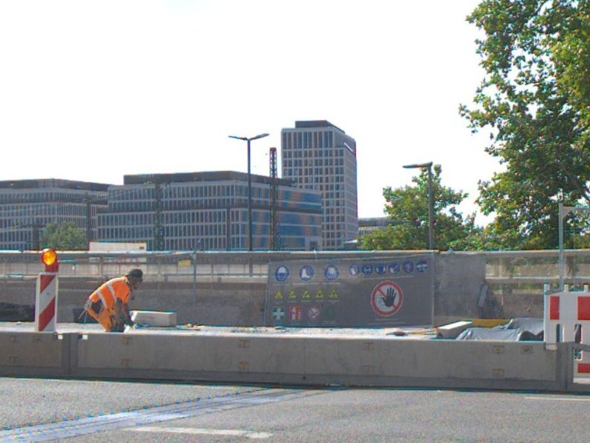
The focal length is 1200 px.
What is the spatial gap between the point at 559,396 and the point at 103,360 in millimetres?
5590

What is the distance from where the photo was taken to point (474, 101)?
92.6 ft

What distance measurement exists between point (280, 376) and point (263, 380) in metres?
0.24

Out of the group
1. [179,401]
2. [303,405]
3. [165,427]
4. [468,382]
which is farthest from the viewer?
[468,382]

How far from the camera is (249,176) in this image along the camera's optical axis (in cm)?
5040

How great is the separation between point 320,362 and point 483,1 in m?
16.8

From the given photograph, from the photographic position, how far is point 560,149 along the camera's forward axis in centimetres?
2619

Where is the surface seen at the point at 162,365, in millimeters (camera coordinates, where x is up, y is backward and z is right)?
(-1632, -14476, -1564)

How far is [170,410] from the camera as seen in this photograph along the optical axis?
11.6 meters

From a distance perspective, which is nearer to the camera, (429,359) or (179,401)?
(179,401)

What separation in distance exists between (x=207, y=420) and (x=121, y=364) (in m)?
4.29

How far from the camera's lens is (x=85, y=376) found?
14.7 meters

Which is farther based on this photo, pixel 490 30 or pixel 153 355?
pixel 490 30

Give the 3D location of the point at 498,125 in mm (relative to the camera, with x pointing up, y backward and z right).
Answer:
(2138, -27962, 4790)

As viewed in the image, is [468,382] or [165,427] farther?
[468,382]

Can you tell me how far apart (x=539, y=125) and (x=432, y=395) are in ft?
51.1

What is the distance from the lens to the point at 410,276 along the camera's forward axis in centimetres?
2322

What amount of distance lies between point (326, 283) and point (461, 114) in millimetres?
6557

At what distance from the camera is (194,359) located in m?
14.3

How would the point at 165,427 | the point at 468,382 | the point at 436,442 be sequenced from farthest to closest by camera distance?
the point at 468,382
the point at 165,427
the point at 436,442

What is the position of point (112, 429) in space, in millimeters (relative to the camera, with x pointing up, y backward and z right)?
(-1629, -10075, -1491)

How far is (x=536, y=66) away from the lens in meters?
29.6

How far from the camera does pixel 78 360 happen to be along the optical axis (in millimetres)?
14876
